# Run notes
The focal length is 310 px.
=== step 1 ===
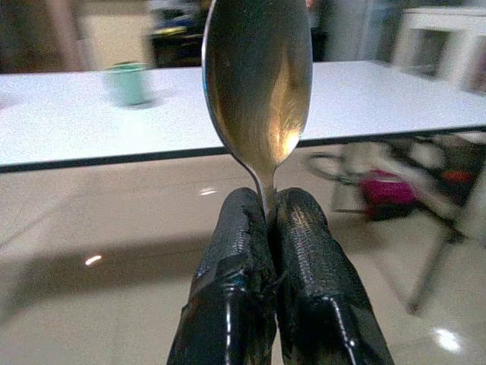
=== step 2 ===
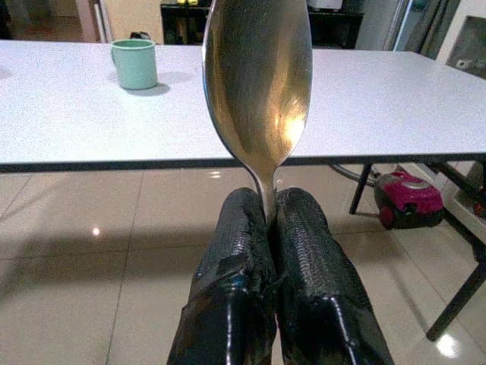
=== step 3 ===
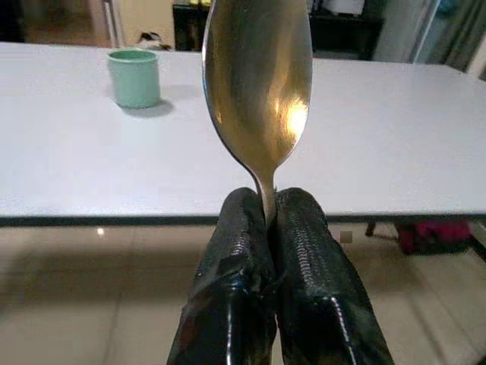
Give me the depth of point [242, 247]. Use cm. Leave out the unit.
6.2
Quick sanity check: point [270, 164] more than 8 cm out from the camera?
yep
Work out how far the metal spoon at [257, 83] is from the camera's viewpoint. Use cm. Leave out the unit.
10.5
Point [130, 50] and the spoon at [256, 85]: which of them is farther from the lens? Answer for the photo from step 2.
point [130, 50]
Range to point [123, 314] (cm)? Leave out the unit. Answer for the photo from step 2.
90.2
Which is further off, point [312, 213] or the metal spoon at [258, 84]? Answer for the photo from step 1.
metal spoon at [258, 84]
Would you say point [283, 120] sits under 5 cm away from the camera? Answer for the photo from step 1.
nope
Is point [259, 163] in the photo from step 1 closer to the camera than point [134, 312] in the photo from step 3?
yep
